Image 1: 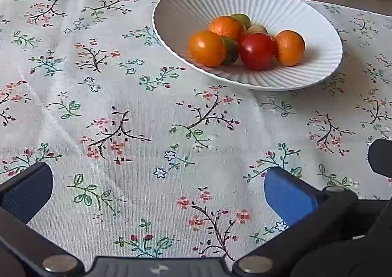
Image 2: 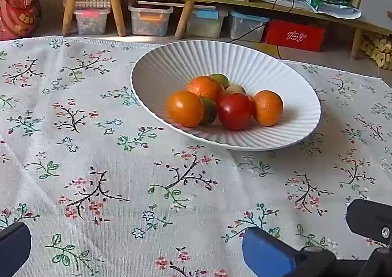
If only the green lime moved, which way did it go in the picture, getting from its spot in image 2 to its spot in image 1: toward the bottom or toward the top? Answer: toward the top
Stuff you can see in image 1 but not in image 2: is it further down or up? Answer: down
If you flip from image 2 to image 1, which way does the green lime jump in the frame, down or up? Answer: up
